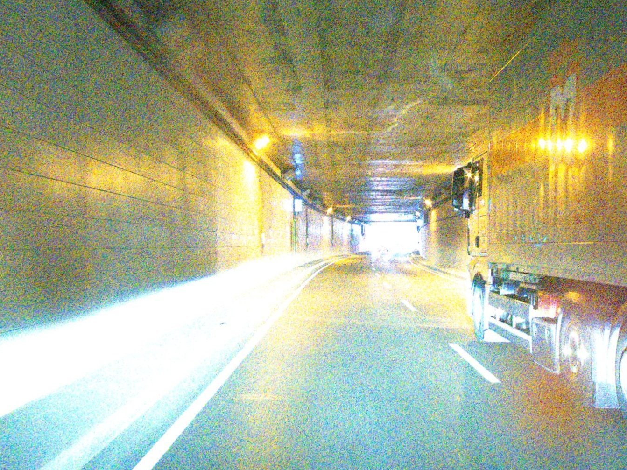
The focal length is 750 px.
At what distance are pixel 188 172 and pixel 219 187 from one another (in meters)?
3.27

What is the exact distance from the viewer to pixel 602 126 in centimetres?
647

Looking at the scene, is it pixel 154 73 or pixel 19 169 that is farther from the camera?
pixel 154 73

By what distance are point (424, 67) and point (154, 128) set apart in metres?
5.73

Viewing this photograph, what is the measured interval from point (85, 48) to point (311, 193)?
3816 cm

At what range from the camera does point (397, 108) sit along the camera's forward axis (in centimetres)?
1831

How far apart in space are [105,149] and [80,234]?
48.0 inches

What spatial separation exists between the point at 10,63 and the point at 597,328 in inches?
210

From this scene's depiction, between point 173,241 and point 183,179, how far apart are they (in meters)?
1.24

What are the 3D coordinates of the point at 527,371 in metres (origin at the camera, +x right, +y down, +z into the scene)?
(2.61, 1.59, 9.06)

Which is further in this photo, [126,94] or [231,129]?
[231,129]

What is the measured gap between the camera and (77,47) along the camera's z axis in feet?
24.6

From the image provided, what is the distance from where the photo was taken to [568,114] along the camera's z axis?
292 inches

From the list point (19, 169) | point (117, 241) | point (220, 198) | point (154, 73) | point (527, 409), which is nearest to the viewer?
point (19, 169)

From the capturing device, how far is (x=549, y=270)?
832cm

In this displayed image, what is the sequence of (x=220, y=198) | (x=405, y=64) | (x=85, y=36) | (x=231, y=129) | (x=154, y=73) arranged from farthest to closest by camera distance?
1. (x=231, y=129)
2. (x=220, y=198)
3. (x=405, y=64)
4. (x=154, y=73)
5. (x=85, y=36)

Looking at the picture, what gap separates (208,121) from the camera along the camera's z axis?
14971 mm

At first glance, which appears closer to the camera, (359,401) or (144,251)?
(359,401)

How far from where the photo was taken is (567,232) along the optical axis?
7.44m

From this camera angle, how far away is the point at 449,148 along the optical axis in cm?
2608

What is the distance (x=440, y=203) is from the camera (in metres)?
50.3

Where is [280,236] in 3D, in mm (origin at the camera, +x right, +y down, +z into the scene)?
(-1374, 55, 31972)

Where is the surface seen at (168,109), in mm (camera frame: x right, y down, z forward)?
(-2170, -1795, 11495)
